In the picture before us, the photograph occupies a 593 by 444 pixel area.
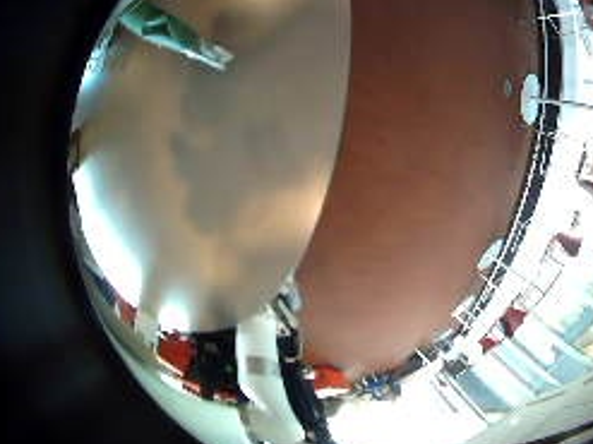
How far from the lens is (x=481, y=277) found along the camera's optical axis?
6.187 feet

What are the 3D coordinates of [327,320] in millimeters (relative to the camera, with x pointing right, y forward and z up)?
(212, 1720, -949)

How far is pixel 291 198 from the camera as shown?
0.692 ft

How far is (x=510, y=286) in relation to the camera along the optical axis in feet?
5.02

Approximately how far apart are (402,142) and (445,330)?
13.715 feet

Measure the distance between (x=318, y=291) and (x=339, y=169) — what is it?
0.98 meters

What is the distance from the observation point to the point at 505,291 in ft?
5.35

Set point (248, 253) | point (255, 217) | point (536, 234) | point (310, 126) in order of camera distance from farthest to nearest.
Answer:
point (536, 234), point (248, 253), point (255, 217), point (310, 126)

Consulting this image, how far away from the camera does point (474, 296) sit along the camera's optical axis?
7.301 ft

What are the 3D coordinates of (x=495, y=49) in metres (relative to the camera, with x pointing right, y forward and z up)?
(1.294, 0.315, 1.276)

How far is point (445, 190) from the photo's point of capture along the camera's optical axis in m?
1.01

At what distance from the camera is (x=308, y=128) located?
0.553 ft

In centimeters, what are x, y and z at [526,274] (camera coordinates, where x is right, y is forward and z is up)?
(300.1, 115.9, -113.8)

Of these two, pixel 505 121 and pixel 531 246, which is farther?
pixel 531 246

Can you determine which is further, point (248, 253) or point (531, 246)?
point (531, 246)

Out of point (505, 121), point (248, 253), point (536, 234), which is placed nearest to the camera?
point (248, 253)

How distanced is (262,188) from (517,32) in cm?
231.9

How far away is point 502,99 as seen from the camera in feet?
1.73

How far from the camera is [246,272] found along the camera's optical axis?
27.5 cm

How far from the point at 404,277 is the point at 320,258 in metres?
0.88

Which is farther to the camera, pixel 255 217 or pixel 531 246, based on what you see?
pixel 531 246

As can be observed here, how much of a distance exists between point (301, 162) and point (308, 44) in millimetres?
117

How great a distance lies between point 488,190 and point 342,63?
76.42 inches
